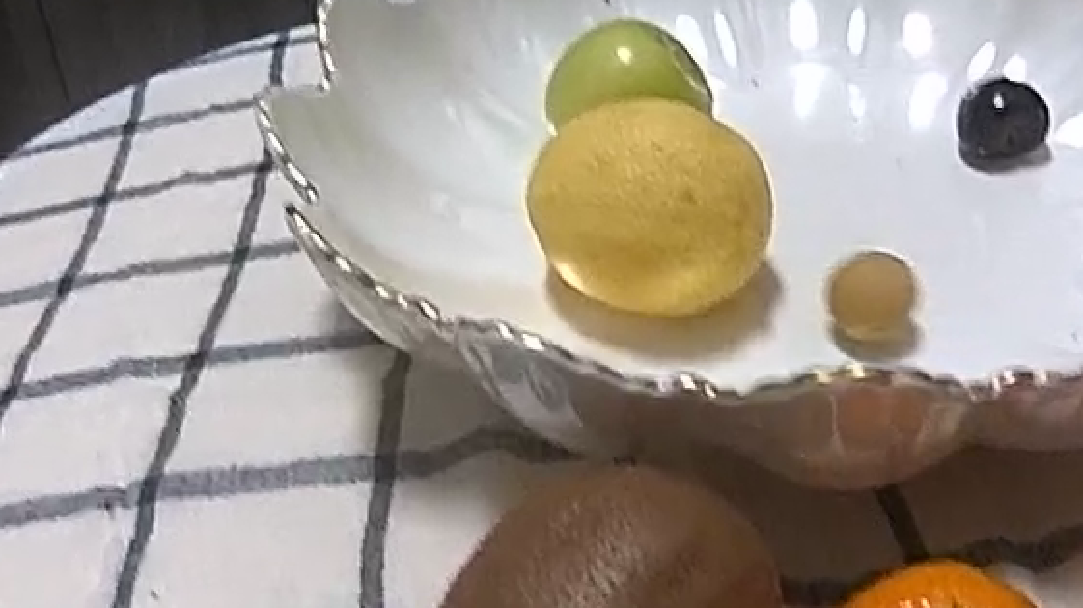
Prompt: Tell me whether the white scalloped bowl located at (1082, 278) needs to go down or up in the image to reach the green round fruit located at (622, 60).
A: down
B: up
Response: B

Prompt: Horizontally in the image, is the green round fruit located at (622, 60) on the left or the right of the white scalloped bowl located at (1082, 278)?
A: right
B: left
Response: B

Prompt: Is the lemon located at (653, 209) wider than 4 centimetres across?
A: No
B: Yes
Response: B

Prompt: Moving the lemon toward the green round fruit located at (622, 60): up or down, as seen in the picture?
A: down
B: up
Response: B

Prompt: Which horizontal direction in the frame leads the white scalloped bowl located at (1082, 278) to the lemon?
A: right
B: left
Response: B

